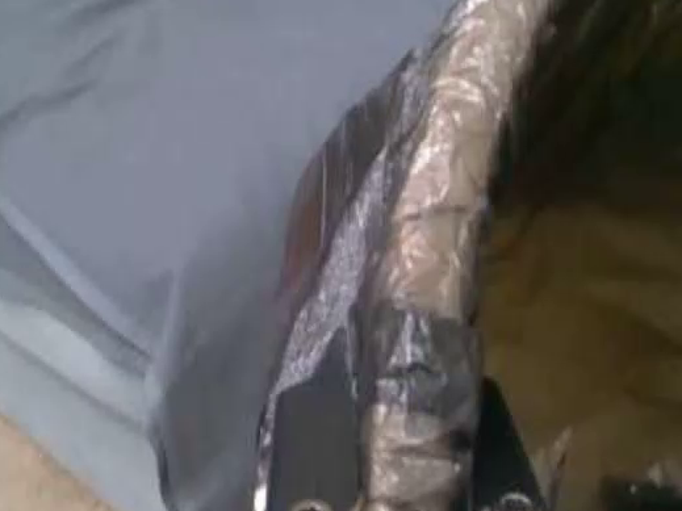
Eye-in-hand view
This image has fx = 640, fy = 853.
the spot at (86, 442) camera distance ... 56.6 centimeters.
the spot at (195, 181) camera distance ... 41.9 centimeters.
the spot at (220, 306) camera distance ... 37.5 centimeters.
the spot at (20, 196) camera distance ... 41.7 centimeters.
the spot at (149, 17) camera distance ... 60.4 centimeters.
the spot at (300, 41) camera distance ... 55.1 centimeters.
